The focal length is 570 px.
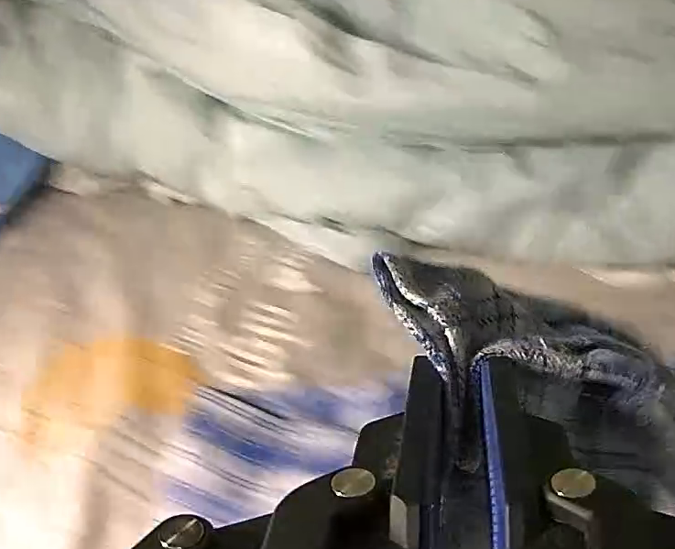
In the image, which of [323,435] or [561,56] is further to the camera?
[561,56]

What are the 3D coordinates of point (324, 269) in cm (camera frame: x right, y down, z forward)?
(-1.1, -0.4, 46.4)

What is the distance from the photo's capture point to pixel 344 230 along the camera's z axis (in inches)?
18.92

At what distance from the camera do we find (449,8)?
463 mm

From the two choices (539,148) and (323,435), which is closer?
(323,435)

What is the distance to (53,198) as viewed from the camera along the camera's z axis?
62.7cm

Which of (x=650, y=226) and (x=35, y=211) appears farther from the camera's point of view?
(x=35, y=211)

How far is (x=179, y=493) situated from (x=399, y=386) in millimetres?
155

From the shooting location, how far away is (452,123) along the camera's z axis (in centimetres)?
43.0

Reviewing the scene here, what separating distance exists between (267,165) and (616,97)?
0.307m

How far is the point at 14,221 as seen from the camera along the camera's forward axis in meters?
0.579

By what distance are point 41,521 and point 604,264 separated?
0.444 m

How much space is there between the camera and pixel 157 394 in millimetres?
347

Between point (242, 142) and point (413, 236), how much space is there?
0.610 ft

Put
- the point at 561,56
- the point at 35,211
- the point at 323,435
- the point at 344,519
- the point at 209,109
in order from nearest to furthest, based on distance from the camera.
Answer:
the point at 344,519
the point at 323,435
the point at 561,56
the point at 209,109
the point at 35,211

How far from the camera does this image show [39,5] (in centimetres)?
56.6

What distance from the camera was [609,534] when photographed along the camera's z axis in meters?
0.061

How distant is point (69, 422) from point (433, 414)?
30.4 centimetres

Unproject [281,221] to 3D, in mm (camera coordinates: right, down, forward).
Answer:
(-51, -47, 510)

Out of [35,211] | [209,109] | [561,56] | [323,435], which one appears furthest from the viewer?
[35,211]

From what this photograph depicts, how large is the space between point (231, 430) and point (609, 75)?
1.247ft

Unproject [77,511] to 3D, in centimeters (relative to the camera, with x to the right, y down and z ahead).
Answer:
(-14.6, 12.7, 26.3)

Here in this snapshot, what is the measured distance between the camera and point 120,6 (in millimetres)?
532
